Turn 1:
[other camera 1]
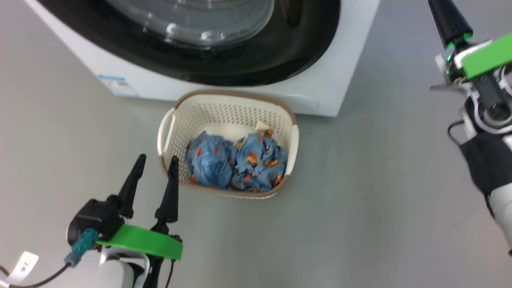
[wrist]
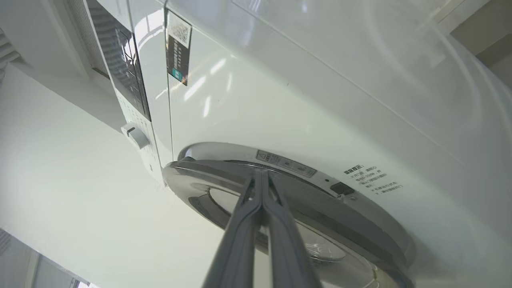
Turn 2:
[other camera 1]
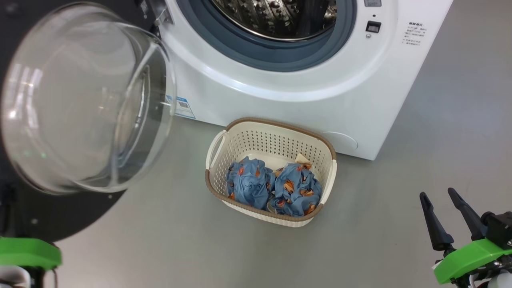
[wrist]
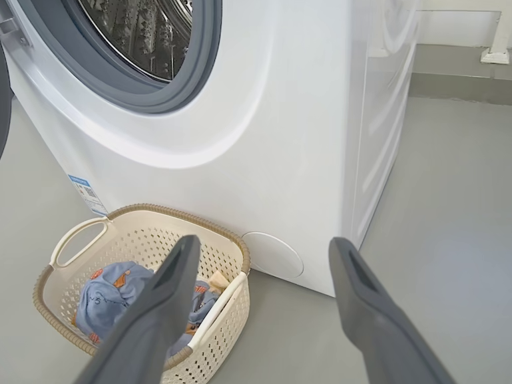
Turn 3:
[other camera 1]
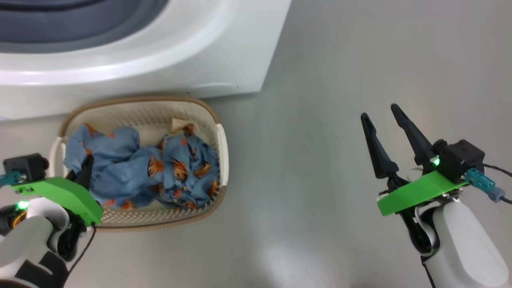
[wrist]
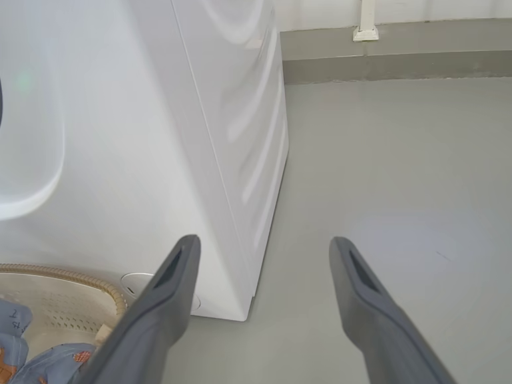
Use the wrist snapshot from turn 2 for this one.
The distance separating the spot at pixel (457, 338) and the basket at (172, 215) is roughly 17.3 inches.
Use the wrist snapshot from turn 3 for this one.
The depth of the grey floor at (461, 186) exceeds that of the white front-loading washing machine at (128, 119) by 13.4 inches.
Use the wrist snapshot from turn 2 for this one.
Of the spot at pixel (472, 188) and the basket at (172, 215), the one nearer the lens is the basket at (172, 215).
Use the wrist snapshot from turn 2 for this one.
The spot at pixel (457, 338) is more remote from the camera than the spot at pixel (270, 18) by 6.3 inches.
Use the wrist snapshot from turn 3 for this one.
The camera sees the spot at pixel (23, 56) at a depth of 9.0 inches.
